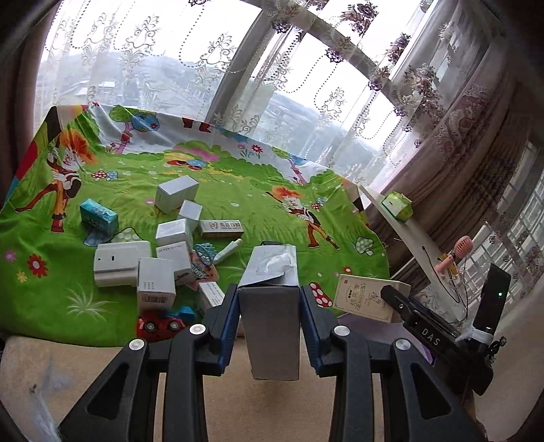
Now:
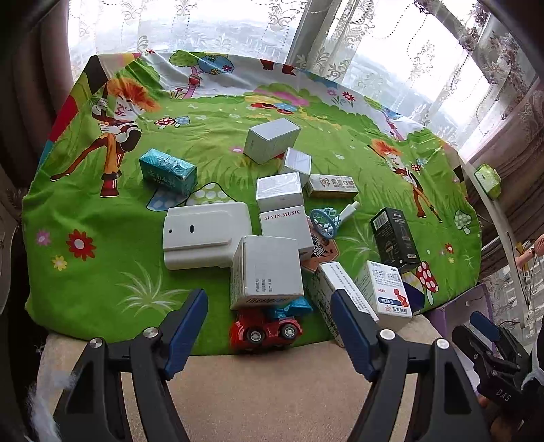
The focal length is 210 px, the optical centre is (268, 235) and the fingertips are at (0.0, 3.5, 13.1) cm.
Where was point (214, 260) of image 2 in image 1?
[127, 280]
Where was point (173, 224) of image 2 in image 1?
[101, 255]
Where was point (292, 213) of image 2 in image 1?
[177, 246]
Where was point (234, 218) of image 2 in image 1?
[140, 251]
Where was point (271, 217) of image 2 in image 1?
[163, 250]
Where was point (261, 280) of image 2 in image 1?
[147, 283]
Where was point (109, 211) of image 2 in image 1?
[57, 243]
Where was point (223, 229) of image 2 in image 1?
[132, 259]
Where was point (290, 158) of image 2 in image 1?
[184, 208]
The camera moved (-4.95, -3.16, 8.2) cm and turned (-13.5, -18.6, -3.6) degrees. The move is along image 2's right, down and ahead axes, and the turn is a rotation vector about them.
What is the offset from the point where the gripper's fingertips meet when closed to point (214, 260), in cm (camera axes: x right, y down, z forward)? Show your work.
In image 1: (127, 280)
Lens distortion: too large to triangulate
Depth by eye ≈ 17.7 cm
Right of the camera ≈ -4.7 cm
Down from the camera ≈ 2.2 cm
Offset = (right, down, depth) - fingertips = (-4.7, 2.2, 17.7) - (0.0, 3.5, 13.1) = (-4.7, -1.3, 4.6) cm
Is that point where the fingertips would close? no
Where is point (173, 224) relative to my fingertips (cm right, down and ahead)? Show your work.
In image 1: (101, 255)
Lens distortion: too large to triangulate
Depth by eye ≈ 18.0 cm
Right of the camera ≈ -8.7 cm
Down from the camera ≈ -1.0 cm
Offset = (right, down, depth) - fingertips = (-8.7, -1.0, 18.0) - (0.0, 3.5, 13.1) = (-8.7, -4.5, 4.9) cm
Is that point where the fingertips would close? no
